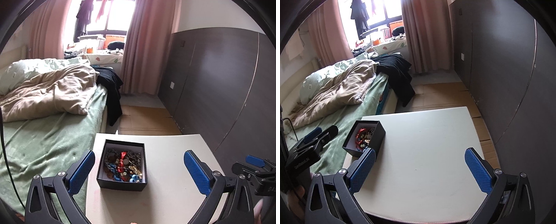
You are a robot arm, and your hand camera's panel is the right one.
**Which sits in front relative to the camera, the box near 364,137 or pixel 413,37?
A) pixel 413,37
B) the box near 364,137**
B

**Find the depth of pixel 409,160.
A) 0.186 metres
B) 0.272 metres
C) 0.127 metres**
B

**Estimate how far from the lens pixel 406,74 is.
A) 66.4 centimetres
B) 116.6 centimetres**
B

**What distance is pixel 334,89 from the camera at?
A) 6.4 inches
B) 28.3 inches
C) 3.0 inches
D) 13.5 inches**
B

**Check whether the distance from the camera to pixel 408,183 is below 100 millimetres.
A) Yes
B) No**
B

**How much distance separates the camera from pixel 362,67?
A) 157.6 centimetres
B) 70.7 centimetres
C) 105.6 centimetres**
B

